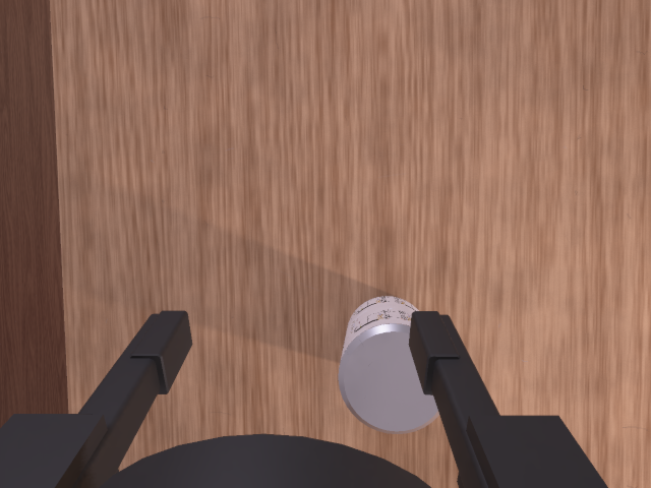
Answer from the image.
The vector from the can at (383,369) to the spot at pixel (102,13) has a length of 411mm.
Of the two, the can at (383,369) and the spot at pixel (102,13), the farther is the spot at pixel (102,13).
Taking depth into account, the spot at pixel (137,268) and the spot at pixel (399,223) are 255mm apart.
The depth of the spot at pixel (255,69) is 371mm.
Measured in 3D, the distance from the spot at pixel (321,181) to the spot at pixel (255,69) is 120mm.
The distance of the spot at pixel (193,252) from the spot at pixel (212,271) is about 26mm.
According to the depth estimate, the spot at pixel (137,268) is 392mm from the camera.
